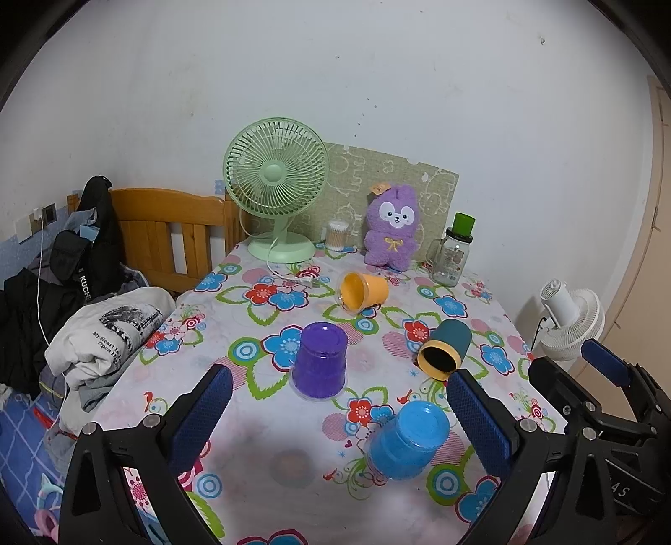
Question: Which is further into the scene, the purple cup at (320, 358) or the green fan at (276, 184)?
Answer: The green fan, it's more distant.

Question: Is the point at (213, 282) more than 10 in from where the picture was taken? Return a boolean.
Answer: true

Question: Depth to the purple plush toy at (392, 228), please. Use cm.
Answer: Estimated at 61.9 cm.

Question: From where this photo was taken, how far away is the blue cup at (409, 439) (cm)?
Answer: It's about 18.8 cm away.

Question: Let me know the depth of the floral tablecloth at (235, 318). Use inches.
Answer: It's 16.0 in away.

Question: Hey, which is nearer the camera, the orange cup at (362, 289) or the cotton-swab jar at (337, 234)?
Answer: Pretty sure it's the orange cup.

